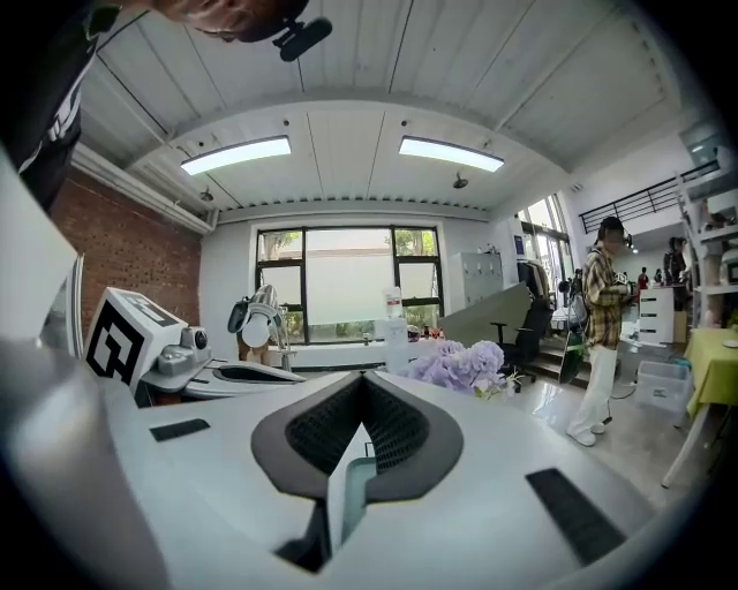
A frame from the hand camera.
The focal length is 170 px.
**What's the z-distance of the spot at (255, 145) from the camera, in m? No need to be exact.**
From the lens, the spot at (255, 145) is about 1.07 meters away.

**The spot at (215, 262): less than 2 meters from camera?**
nope

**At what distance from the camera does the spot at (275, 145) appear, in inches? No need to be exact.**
Relative to the camera, the spot at (275, 145) sits at a depth of 44 inches.

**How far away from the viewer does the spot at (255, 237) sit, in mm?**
The distance between the lens and the spot at (255, 237) is 2796 millimeters.

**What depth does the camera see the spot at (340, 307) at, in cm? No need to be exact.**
In camera coordinates, the spot at (340, 307) has a depth of 302 centimeters.

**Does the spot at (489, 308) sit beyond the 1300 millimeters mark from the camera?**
yep

